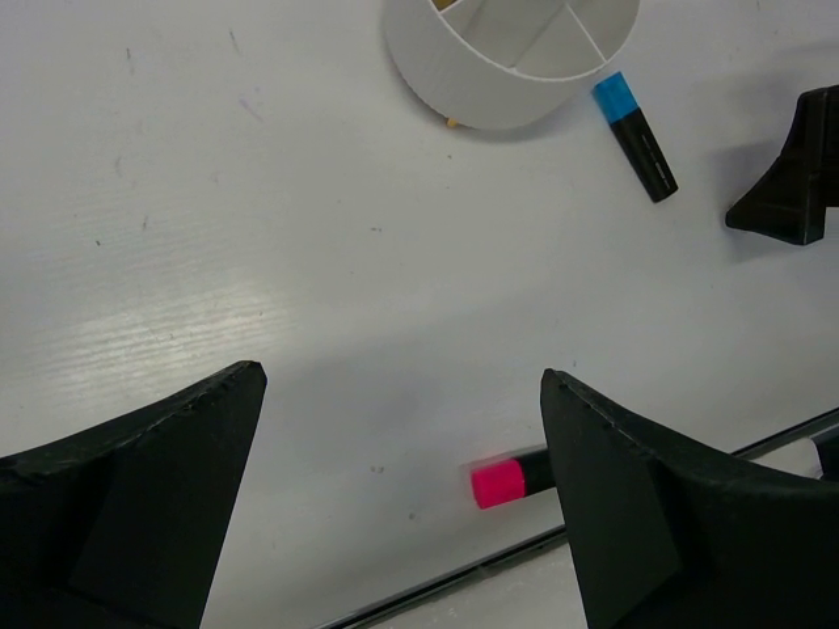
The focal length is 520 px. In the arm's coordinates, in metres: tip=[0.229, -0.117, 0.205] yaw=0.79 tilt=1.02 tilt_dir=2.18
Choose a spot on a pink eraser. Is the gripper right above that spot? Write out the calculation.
Pink eraser: at (496, 484)
Going straight down, the gripper lands at: (325, 376)
Offset right in the image ≈ 0.114 m
Offset up in the image ≈ -0.071 m
Image right, in the arm's axes = (cos(yaw), sin(yaw)) = (cos(0.79), sin(0.79)) = (0.704, 0.710)
Image up, in the arm's axes = (-sin(yaw), cos(yaw)) = (-0.710, 0.704)
Move = offset right × image right + offset up × image up = 0.114 × (0.704, 0.710) + (-0.071) × (-0.710, 0.704) = (0.131, 0.031) m
Target = tip + move = (0.229, -0.117) + (0.131, 0.031) = (0.360, -0.086) m
Length of the move = √(0.131² + 0.031²) = 0.135 m
Lined up (within 0.02 m)? 0.135 ≥ 0.02, so no
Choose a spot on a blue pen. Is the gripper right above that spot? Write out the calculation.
Blue pen: at (612, 95)
Going straight down, the gripper lands at: (325, 376)
Offset right in the image ≈ 0.211 m
Offset up in the image ≈ 0.219 m
Image right, in the arm's axes = (cos(yaw), sin(yaw)) = (cos(0.79), sin(0.79)) = (0.704, 0.710)
Image up, in the arm's axes = (-sin(yaw), cos(yaw)) = (-0.710, 0.704)
Move = offset right × image right + offset up × image up = 0.211 × (0.704, 0.710) + 0.219 × (-0.710, 0.704) = (-0.007, 0.304) m
Target = tip + move = (0.229, -0.117) + (-0.007, 0.304) = (0.222, 0.187) m
Length of the move = √((-0.007)² + 0.304²) = 0.304 m
Lined up (within 0.02 m)? 0.304 ≥ 0.02, so no
